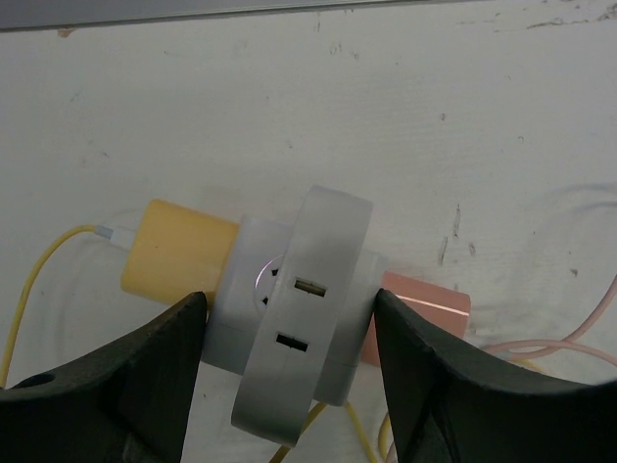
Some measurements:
the point at (256, 128) distance to camera: 9 inches
farthest of the point at (369, 303) and the point at (475, 250): The point at (475, 250)
the point at (143, 421) depth from viewpoint: 3 inches
